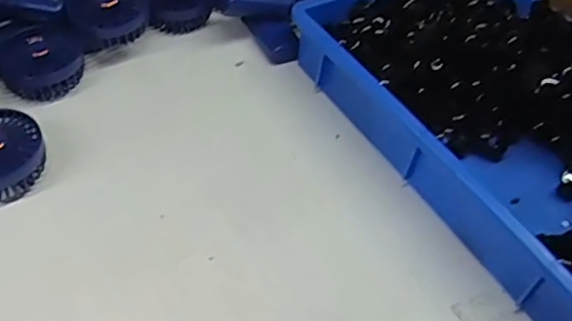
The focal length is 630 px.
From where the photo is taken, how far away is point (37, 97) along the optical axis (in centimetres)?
64.4

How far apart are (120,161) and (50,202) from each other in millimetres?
80

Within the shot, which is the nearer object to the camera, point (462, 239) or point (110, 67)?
point (462, 239)

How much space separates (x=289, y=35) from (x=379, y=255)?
279 millimetres

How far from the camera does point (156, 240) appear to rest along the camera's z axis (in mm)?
565

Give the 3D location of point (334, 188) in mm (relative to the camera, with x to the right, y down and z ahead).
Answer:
(46, 26, 628)

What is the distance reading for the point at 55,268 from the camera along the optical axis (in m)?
0.538

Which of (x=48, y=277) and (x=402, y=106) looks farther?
(x=402, y=106)

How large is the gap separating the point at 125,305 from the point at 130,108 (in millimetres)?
238

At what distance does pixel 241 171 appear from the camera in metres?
0.632

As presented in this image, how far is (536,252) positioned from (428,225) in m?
0.117

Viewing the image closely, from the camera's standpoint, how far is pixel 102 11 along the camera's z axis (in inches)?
26.26

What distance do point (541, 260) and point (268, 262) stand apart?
22.2 centimetres

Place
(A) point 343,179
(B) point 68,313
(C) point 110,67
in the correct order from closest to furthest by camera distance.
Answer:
(B) point 68,313
(A) point 343,179
(C) point 110,67

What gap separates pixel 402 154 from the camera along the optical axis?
625 mm

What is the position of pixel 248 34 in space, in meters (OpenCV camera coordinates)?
(-0.048, -0.159, 0.779)

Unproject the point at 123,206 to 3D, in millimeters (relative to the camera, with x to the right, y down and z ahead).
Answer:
(-153, 42, 585)

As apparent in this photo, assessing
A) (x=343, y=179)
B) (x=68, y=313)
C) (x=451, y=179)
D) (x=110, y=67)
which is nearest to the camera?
(x=68, y=313)

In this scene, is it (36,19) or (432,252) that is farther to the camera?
(36,19)

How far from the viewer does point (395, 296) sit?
0.567 m

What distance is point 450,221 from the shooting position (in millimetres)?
610

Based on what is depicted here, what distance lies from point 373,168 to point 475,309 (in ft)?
0.546

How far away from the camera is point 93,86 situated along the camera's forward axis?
0.679 meters
